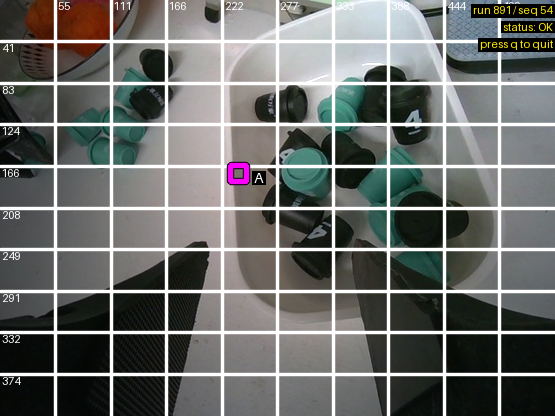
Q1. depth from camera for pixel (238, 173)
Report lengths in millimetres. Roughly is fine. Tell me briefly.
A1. 258 millimeters or so.

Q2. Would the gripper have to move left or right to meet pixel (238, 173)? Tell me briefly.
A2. Left, no doubt.

